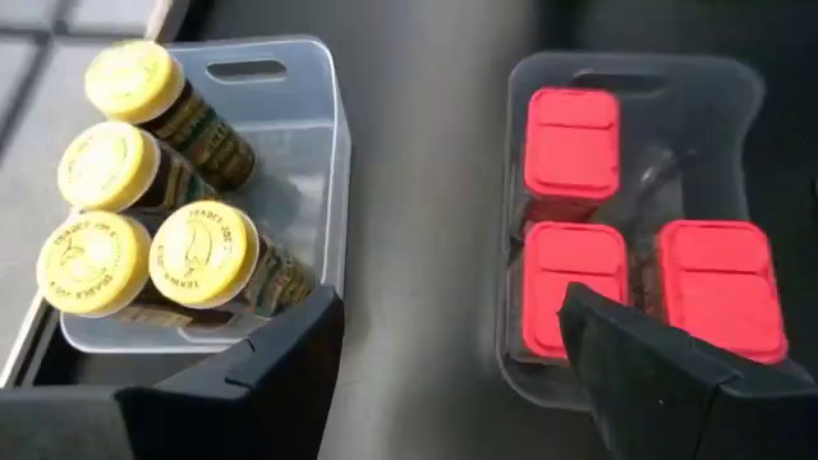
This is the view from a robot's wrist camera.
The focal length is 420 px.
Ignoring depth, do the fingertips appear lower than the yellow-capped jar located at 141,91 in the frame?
yes

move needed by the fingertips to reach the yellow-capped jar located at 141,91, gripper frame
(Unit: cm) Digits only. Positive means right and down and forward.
(-15.8, -5.3, 13.9)

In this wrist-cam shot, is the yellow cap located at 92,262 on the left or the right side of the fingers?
left

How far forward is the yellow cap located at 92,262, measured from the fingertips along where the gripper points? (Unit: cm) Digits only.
7.1

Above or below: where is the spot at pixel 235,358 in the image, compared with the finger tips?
below

